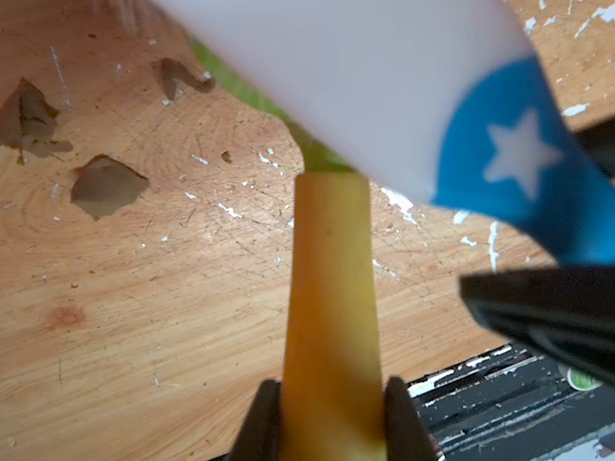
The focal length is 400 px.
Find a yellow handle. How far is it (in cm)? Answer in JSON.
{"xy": [333, 437], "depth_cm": 7.1}
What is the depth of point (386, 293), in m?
0.224
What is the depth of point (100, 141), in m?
0.165
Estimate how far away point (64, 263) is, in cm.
17.8
